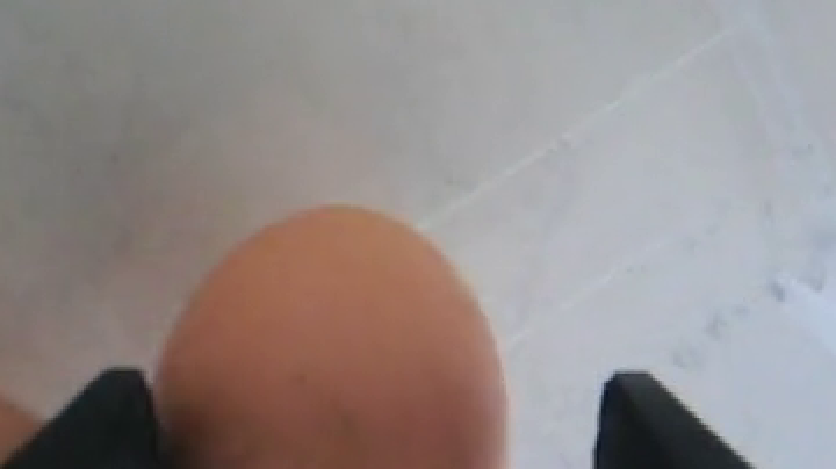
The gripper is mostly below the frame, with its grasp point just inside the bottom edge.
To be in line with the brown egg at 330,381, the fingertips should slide 0.005 meters to the left.
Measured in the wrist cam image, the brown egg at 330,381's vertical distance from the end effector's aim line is 0.008 meters up.
